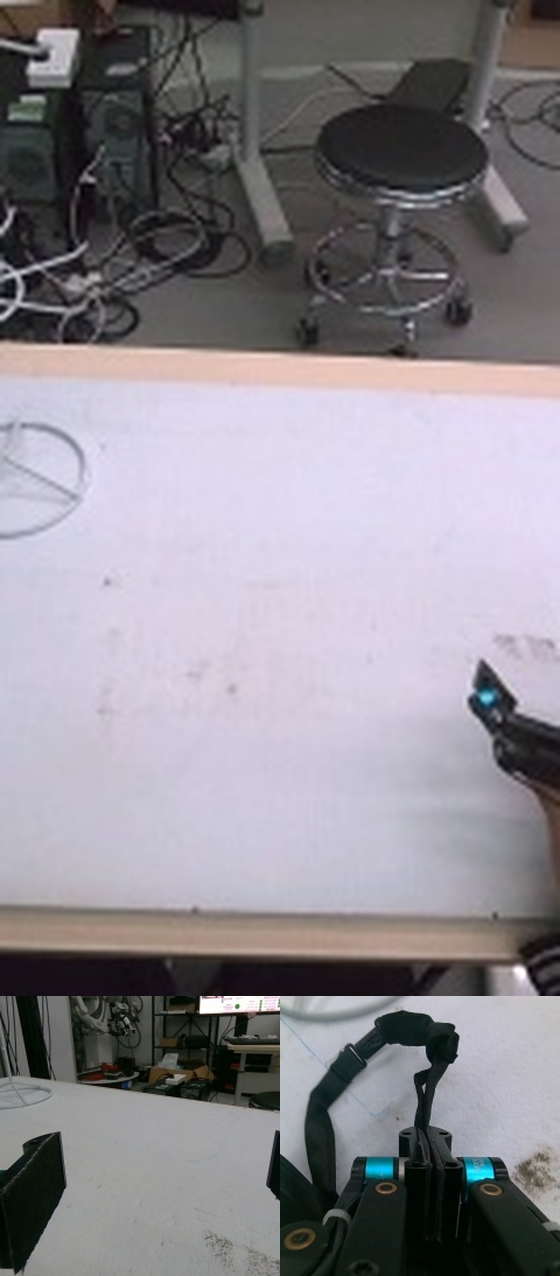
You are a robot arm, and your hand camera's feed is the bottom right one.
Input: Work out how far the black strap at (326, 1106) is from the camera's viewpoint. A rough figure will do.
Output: 6 in
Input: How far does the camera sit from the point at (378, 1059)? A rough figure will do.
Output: 6 in
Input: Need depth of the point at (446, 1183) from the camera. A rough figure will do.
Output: 3 in
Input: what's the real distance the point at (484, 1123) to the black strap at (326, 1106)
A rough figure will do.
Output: 4 in
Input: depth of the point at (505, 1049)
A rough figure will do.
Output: 6 in
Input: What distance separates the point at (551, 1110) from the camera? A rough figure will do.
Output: 6 in
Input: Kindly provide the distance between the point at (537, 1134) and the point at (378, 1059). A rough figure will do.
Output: 4 in
